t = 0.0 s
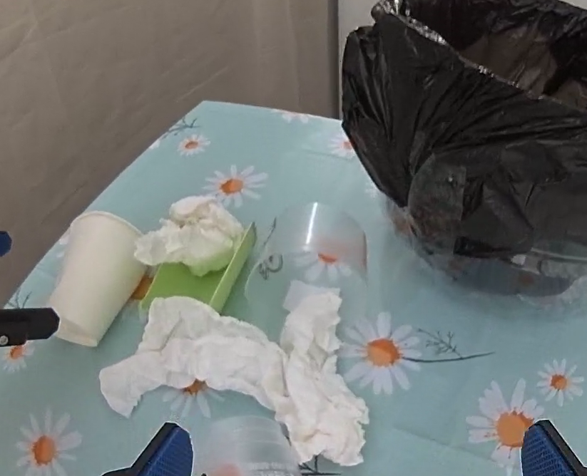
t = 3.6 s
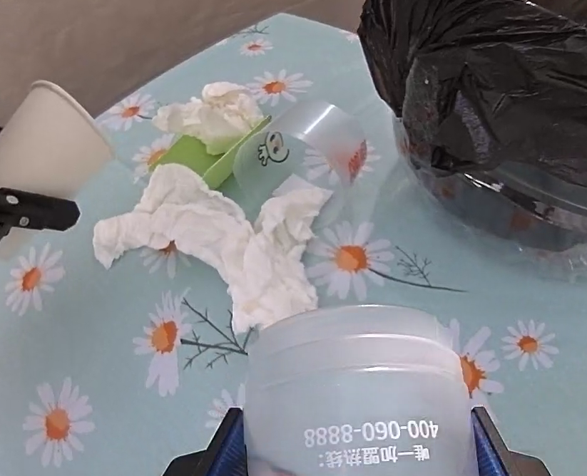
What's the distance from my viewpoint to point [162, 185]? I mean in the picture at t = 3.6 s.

Somewhere near 296 mm.

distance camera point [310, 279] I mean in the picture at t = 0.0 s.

It's about 338 mm away.

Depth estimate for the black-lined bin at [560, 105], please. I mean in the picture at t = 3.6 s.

I'd estimate 152 mm.

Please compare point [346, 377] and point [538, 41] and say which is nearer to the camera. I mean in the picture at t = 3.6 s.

Point [346, 377] is closer to the camera.

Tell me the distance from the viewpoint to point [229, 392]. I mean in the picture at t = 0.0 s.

The depth is 278 mm.

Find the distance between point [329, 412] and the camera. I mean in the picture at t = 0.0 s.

Approximately 232 mm.

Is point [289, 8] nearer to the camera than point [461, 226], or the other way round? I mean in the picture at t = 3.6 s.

That's point [461, 226].

